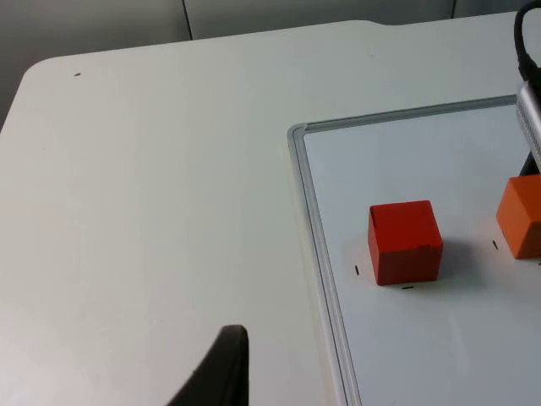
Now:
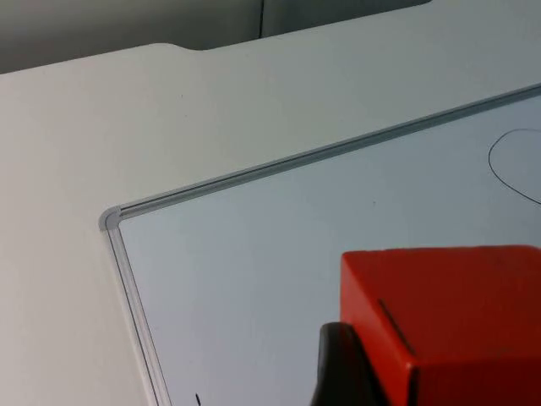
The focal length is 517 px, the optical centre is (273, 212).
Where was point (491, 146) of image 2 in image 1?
out of view
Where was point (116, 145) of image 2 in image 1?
[309, 85]
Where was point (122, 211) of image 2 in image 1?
[308, 126]
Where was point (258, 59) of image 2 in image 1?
[447, 31]
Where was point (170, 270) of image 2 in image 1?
[343, 173]
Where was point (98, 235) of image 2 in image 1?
[285, 144]
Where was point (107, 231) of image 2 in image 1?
[293, 140]
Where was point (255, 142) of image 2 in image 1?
[437, 90]
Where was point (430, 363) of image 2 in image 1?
out of view
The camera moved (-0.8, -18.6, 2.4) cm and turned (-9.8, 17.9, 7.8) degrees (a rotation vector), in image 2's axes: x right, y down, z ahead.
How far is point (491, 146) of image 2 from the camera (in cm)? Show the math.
In image 1: out of view, so can't triangulate
Depth by eye ≈ 61.7 cm
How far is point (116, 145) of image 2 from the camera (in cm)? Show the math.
In image 1: (309, 85)
Lens distortion: small
Corrected for the turn = (309, 85) rotated by (9.8, -17.9, -7.8) degrees = (116, -13)
Parallax in y = -13 - 145 = -158 px
Pixels from centre = -13 - 212 = -225 px
Depth = (focal length * move down - pixels from centre * move ahead) / parallax = (517 * (-18.6) - (-225) * 2.4) / (-158) = (-9616.2 - (-540)) / (-158) = -9076.2 / (-158) = 57.4 cm
